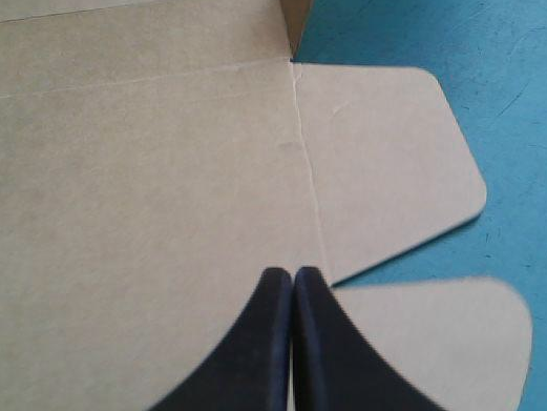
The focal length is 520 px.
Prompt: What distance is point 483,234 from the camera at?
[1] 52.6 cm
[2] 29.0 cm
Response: 2

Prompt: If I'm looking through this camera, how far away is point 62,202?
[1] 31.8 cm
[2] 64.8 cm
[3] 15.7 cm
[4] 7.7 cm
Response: 1

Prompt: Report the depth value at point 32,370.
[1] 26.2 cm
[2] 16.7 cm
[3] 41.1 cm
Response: 1

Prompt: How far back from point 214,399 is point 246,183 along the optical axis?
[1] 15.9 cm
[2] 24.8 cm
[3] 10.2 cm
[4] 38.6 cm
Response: 2

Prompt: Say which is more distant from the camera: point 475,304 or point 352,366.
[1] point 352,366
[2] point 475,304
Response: 2

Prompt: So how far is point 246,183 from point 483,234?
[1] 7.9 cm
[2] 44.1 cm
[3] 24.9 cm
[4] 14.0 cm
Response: 4

